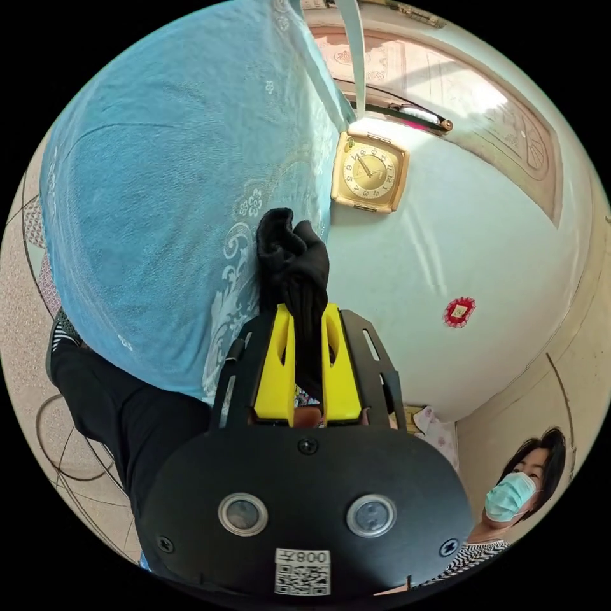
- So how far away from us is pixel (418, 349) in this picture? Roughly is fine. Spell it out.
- one hundred sixty-nine centimetres
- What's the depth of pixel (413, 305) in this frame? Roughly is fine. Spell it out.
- one hundred forty-three centimetres
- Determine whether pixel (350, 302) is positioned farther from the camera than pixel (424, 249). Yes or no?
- yes
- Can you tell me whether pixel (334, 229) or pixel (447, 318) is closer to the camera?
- pixel (334, 229)
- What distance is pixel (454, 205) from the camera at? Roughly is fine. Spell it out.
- eighty-seven centimetres
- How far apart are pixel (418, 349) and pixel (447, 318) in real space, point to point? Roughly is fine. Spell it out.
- forty-six centimetres
